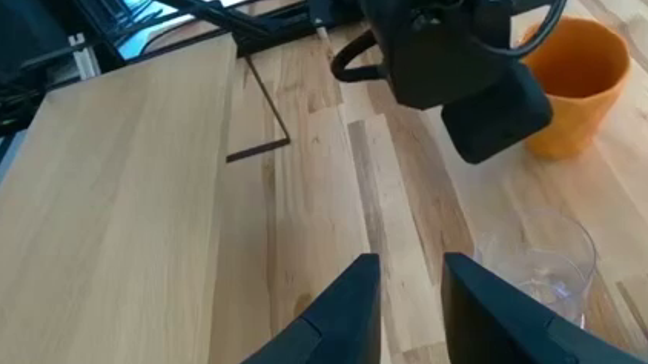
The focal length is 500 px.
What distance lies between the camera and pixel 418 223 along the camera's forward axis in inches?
17.51

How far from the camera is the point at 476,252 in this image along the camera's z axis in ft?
1.33

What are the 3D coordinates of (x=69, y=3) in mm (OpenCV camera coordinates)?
(-317, -224, 656)

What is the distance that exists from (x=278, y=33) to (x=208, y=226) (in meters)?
0.48

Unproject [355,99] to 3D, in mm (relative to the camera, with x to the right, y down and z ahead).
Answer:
(39, -98, 596)

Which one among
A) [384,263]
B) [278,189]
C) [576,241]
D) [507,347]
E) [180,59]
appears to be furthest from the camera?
[278,189]

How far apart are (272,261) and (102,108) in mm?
205

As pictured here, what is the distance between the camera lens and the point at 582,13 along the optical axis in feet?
1.86

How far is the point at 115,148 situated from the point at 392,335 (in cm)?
26.3

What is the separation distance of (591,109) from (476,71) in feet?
0.58

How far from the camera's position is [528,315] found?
7.3cm

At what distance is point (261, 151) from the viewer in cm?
58.6

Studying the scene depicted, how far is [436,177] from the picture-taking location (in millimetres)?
474

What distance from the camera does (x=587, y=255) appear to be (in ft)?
1.21

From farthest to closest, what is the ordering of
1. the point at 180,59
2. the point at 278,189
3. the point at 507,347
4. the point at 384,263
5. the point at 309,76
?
the point at 309,76 → the point at 278,189 → the point at 180,59 → the point at 384,263 → the point at 507,347

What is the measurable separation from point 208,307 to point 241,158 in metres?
0.33

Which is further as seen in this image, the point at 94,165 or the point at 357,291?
the point at 94,165

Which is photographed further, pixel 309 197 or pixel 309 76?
pixel 309 76

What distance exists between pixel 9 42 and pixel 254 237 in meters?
2.86

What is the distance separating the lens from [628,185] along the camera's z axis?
0.40 metres

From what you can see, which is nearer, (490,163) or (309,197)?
(490,163)

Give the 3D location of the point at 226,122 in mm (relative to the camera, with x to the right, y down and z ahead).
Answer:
(-75, -46, 397)

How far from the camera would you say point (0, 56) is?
2.75 meters
